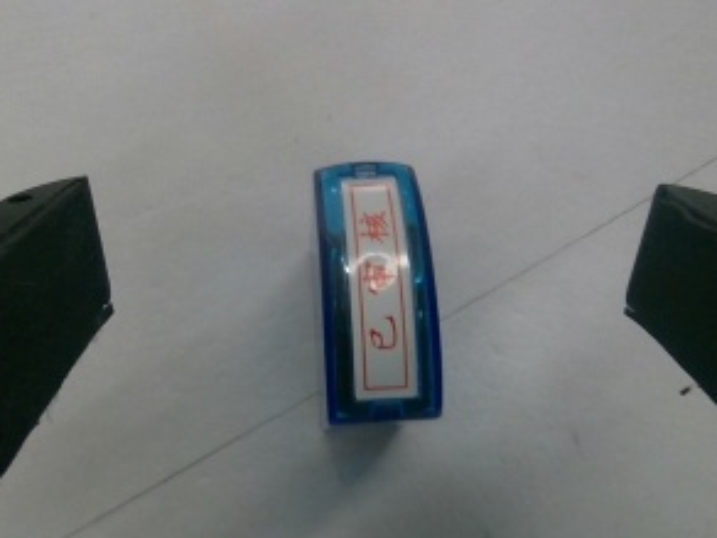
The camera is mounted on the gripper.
[INFO] width across the translucent blue plastic stamp (mm): 18
[INFO] the translucent blue plastic stamp max extent (mm): 45
